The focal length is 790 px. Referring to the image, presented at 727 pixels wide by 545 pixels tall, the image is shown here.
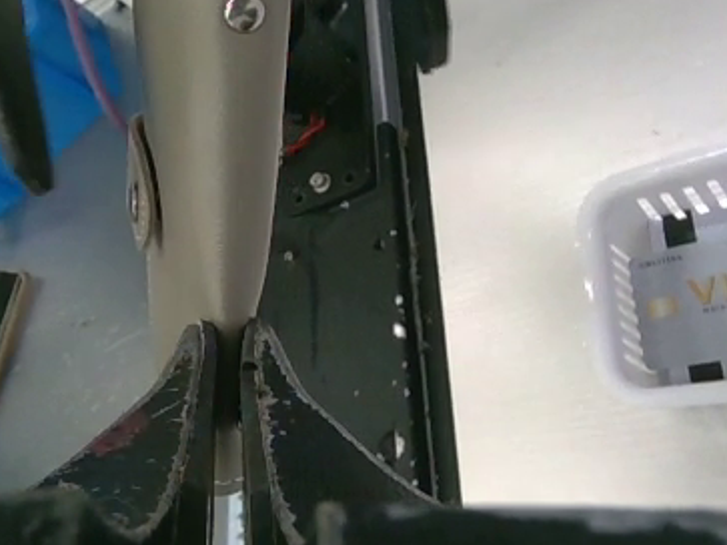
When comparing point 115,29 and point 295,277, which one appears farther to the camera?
point 115,29

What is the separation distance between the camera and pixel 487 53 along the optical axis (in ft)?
1.60

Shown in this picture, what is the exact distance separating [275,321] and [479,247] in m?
0.14

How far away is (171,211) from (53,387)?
0.53 meters

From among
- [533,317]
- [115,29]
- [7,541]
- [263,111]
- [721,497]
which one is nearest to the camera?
[7,541]

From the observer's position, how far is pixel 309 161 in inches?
21.01

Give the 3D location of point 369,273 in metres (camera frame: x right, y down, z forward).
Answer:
(0.003, 0.000, 0.479)

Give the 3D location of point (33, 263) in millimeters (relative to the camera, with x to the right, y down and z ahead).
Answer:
(-309, -8, 702)

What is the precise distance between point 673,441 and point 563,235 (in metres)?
0.11

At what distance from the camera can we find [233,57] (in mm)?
128

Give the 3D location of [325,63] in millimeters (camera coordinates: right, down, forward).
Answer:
(-26, -140, 523)

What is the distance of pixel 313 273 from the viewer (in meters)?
0.50

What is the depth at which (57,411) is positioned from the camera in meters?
0.60

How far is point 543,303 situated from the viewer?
412 millimetres

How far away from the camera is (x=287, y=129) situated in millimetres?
550

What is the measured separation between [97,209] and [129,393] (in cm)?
19.3

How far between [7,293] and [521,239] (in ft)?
1.58

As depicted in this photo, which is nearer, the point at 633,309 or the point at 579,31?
the point at 633,309

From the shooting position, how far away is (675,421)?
35.8cm

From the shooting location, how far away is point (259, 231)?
13.8 cm

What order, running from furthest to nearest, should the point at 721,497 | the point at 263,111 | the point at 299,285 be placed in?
the point at 299,285, the point at 721,497, the point at 263,111

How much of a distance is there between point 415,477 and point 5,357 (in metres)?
0.43

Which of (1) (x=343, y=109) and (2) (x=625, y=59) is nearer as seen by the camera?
(2) (x=625, y=59)
